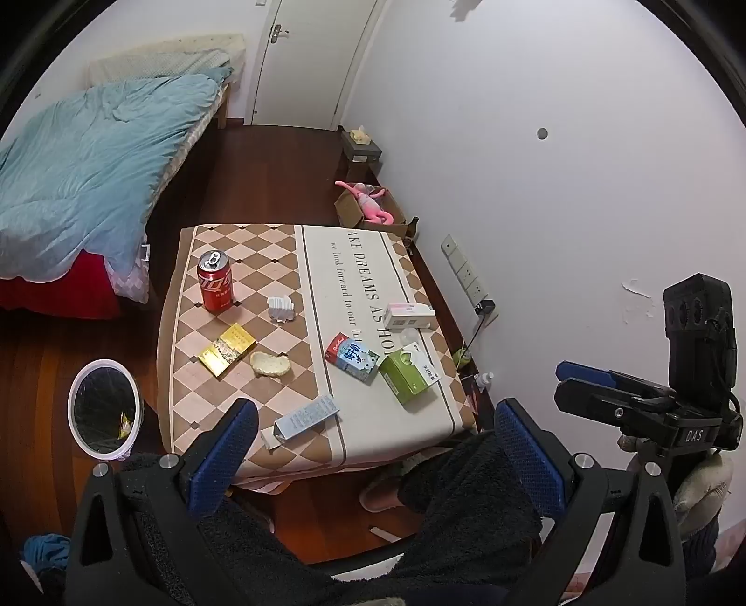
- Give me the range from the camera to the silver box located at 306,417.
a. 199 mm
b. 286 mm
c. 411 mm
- c
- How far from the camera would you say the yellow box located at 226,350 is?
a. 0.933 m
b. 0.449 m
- b
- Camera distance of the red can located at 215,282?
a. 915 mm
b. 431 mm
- b
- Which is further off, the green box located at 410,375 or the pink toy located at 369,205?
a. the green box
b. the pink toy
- b
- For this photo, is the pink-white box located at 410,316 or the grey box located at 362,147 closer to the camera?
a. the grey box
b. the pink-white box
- b
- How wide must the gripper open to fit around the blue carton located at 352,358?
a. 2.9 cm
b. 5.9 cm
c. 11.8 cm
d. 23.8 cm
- b
